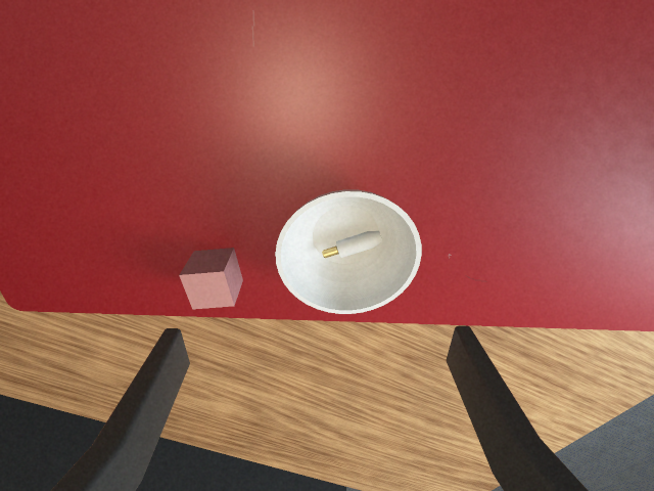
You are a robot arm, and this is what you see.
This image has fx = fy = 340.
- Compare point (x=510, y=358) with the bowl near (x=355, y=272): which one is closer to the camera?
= bowl near (x=355, y=272)
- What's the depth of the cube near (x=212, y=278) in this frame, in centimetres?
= 20.7
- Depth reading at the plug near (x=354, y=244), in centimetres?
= 21.0
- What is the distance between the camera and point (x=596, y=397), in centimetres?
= 32.0
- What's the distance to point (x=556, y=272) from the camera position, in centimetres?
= 24.2
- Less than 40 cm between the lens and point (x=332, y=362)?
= yes
